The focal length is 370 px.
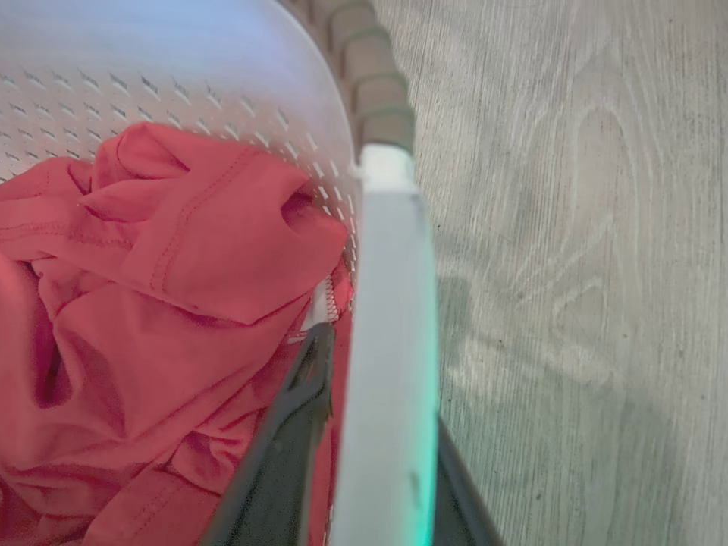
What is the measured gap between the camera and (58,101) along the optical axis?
132 mm

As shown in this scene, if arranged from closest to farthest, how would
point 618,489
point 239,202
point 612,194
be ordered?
point 239,202 → point 618,489 → point 612,194

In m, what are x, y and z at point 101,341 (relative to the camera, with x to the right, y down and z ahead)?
(-0.099, 0.026, 0.135)

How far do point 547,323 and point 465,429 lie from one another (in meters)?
0.073

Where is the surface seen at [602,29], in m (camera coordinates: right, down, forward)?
(0.152, -0.155, 0.237)

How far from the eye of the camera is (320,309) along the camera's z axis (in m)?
0.144

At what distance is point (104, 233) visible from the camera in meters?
0.140

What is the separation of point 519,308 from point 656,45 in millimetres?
191

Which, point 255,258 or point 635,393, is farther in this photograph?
point 635,393

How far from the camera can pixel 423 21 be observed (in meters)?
0.246

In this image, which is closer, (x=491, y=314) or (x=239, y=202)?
(x=239, y=202)

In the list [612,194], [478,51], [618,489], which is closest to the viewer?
[618,489]

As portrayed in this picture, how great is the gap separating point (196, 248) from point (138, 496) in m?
0.103

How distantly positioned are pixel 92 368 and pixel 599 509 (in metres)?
0.243

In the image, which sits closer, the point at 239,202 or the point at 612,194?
the point at 239,202

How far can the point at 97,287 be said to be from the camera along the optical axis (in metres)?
0.140

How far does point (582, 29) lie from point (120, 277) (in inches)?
11.64

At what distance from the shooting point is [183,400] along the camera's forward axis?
0.445ft

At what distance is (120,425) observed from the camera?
140 millimetres

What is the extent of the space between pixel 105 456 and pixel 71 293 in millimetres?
67

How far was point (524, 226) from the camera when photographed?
8.61 inches

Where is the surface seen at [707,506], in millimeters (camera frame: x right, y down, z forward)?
(172, 118, 185)

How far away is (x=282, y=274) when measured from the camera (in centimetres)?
13.1
